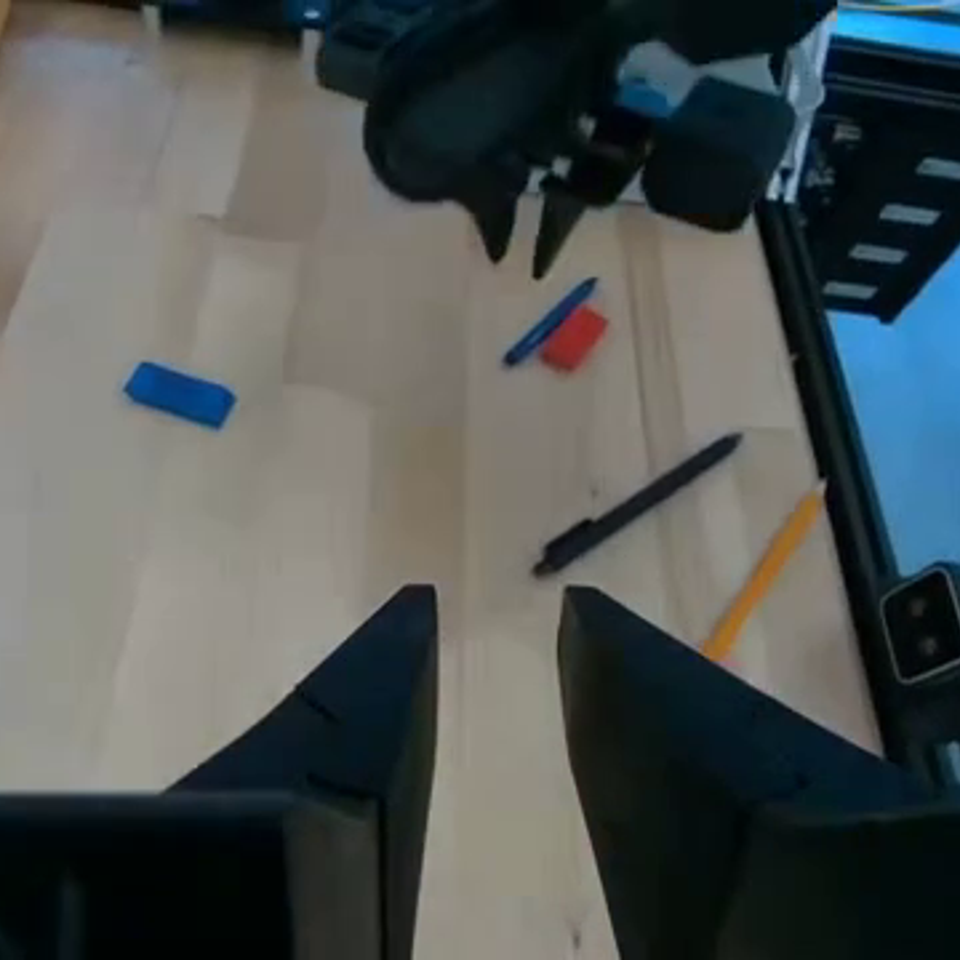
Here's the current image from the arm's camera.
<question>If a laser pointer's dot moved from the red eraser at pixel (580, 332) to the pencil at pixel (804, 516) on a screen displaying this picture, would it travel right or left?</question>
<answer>right</answer>
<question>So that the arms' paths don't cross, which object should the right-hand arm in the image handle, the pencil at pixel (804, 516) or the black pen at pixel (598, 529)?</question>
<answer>the pencil</answer>
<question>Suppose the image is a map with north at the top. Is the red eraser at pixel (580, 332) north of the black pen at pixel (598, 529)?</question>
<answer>yes</answer>
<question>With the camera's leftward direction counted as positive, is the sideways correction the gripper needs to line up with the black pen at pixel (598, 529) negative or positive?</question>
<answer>negative</answer>
